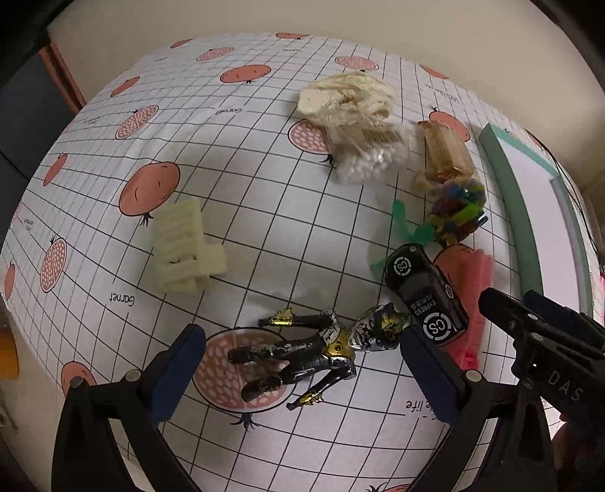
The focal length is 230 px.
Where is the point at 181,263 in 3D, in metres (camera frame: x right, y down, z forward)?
(-0.063, 0.001, 0.111)

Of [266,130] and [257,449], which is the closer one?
[257,449]

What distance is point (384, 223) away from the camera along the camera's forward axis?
0.570 feet

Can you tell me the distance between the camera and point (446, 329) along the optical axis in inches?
4.55

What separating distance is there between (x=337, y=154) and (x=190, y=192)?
12.9 centimetres

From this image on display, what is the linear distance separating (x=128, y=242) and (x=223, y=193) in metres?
0.097

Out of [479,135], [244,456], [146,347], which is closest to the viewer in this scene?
[244,456]

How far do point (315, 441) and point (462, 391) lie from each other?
0.371ft

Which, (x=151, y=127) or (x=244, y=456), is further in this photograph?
(x=151, y=127)

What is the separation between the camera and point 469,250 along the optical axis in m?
0.170

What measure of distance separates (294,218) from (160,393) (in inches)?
5.64

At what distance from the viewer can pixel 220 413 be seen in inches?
4.99

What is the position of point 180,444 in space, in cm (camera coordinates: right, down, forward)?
(-9.1, 13.7, 11.5)

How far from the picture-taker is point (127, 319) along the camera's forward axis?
142mm

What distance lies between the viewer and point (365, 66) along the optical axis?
26.4 centimetres

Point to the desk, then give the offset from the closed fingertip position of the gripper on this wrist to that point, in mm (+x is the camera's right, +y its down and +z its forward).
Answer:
(265,189), offset (-29, -92, 49)

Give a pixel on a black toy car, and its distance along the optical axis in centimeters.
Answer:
(424,295), 12.3 centimeters

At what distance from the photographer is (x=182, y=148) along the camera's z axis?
0.636ft

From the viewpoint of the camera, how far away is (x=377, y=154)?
0.494 feet
